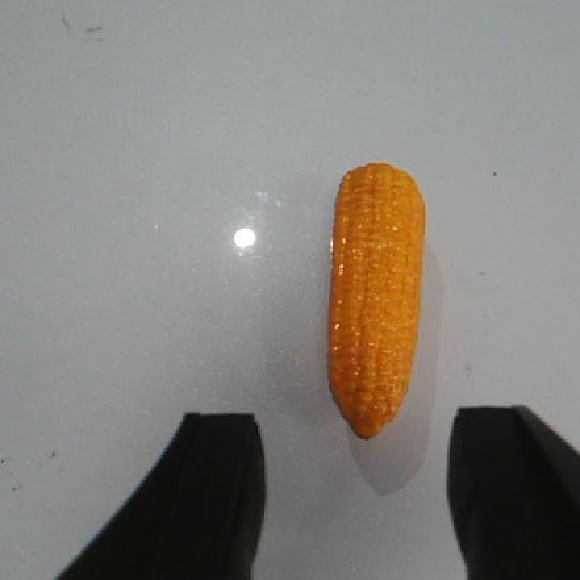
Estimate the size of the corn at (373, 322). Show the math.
Physical size ~ 13.3 cm
Edge pixels: (367, 437), (382, 164)
Size in the image = sqrt((382 - 367)**2 + (437 - 164)**2) = 273 px
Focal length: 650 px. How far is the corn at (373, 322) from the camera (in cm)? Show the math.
Distance from the camera = focal length * physical size / size in the image = 650 * 13.3 / 273 = 31.7 cm
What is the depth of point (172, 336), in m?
0.330
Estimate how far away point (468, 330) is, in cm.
32.5
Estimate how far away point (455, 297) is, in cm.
33.3
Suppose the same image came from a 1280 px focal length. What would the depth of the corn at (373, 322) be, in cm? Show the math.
Distance from the camera = focal length * physical size / size in the image = 1280 * 13.3 / 273 = 62.4 cm
